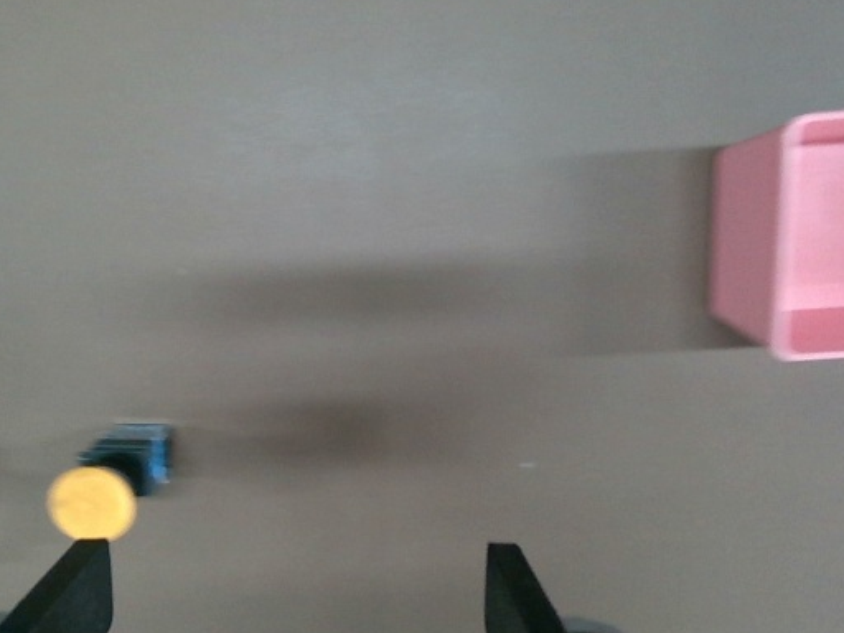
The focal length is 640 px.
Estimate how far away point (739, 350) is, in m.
0.363
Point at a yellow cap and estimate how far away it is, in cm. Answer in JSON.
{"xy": [91, 505], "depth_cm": 30.3}
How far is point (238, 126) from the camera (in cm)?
34.5
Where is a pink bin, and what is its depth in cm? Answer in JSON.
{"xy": [810, 241], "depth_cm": 35.0}
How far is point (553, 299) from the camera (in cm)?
36.0
